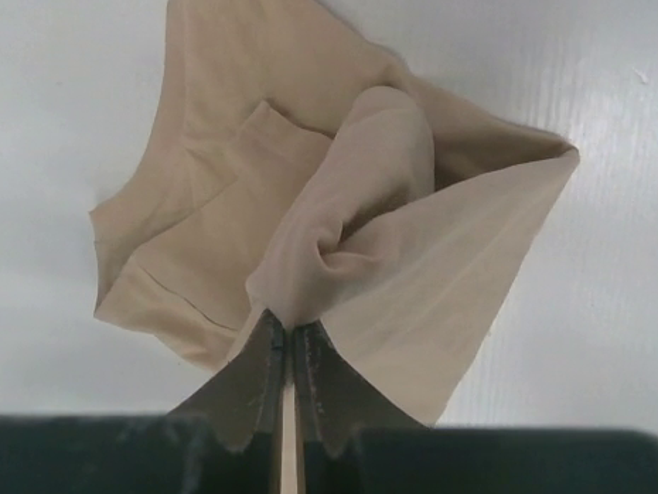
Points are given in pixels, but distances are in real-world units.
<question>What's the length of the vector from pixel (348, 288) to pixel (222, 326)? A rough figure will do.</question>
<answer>9 inches</answer>
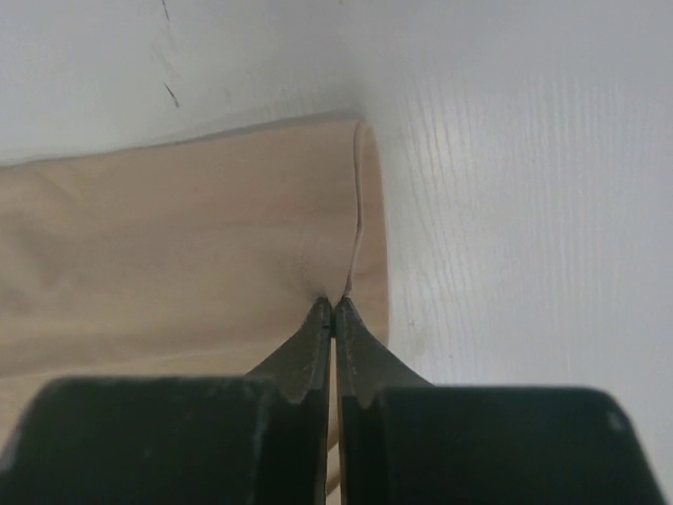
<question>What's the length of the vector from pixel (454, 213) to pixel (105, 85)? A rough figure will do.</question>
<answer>8 inches</answer>
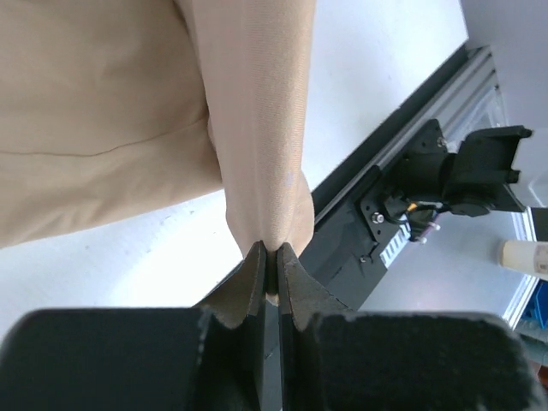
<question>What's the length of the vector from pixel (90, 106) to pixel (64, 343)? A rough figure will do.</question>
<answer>10 inches</answer>
